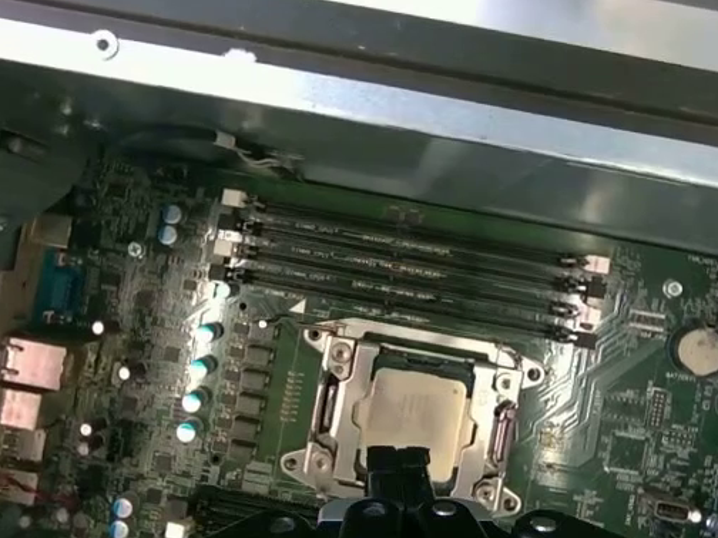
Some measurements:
The distance separating the spot at (x=667, y=245) and the silver cpu cover at pixel (x=334, y=396) is roughly 0.152 metres.
The coin battery at pixel (x=693, y=347) lies at roughly 0.234 metres from the camera.
The photo places the silver cpu cover at pixel (x=334, y=396) at a depth of 0.236 metres.
The actual distance between the spot at (x=356, y=71) and the coin battery at pixel (x=693, y=347) is close to 0.209 metres.
From the camera's viewpoint, the closer of the spot at (x=356, y=71) and the spot at (x=546, y=352) is the spot at (x=356, y=71).
